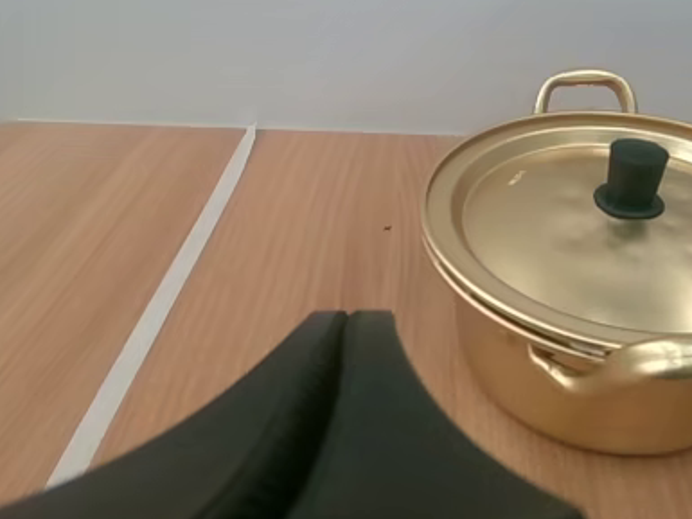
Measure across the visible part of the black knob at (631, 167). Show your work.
Physical size ≈ 3.1 cm
Edges: (625, 217), (636, 139)
Size in pixels = sqrt((636 - 625)^2 + (217 - 139)^2) = 79 px
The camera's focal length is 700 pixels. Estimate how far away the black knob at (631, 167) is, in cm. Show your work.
Depth = focal length * physical size / size in pixels = 700 * 3.1 / 79 = 27.5 cm
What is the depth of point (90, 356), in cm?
31.1
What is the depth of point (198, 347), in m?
0.318
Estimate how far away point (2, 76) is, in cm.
49.6
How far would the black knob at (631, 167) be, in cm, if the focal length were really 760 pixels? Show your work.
Depth = focal length * physical size / size in pixels = 760 * 3.1 / 79 = 29.8 cm
